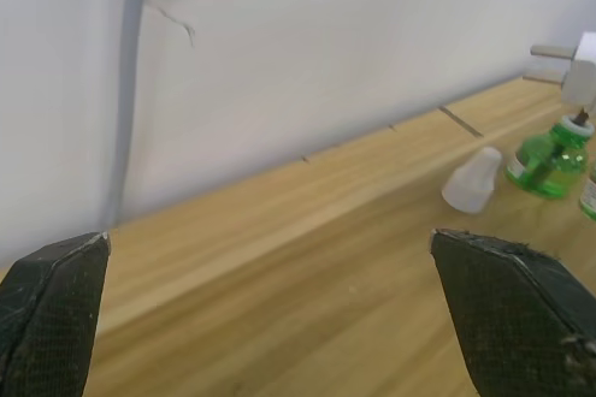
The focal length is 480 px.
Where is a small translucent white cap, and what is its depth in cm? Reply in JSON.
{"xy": [472, 179], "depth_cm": 30.1}
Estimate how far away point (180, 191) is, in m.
0.276
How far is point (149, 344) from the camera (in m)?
0.203
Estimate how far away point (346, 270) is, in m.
0.252
